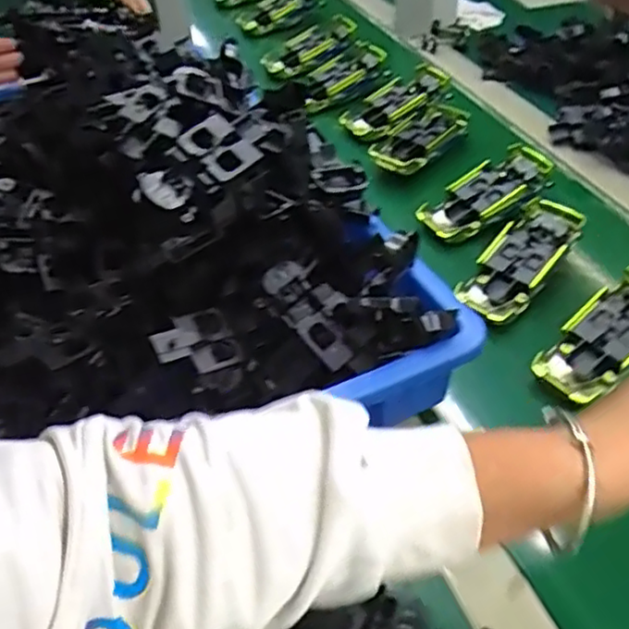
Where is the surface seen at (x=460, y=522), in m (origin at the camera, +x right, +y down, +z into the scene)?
(0.062, 0.088, 0.278)

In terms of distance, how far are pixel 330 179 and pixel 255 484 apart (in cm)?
26.3

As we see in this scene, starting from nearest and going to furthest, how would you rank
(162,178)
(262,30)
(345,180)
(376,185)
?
(162,178)
(345,180)
(376,185)
(262,30)

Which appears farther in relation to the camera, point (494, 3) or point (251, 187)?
point (494, 3)

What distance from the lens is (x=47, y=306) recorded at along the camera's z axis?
1.460ft

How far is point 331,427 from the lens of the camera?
0.927ft

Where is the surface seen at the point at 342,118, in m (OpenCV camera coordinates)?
(0.033, -0.231, 0.773)

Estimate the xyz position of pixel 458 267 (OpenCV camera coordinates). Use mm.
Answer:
(137, -45, 623)

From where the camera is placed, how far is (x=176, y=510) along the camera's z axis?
0.807 ft

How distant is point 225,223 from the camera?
417 millimetres

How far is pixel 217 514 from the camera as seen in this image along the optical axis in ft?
0.822

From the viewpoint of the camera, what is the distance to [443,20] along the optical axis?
96.0 cm

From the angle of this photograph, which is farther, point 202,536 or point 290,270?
point 290,270

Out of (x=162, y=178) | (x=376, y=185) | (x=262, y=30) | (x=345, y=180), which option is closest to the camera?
(x=162, y=178)

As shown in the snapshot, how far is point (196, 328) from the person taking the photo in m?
0.428

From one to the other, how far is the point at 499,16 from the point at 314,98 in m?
0.423

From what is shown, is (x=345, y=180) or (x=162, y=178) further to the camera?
(x=345, y=180)

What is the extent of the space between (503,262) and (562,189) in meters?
0.174

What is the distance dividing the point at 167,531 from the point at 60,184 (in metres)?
0.320

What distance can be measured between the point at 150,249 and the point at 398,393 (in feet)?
0.623

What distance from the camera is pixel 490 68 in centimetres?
85.1

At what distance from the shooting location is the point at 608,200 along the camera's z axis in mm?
671
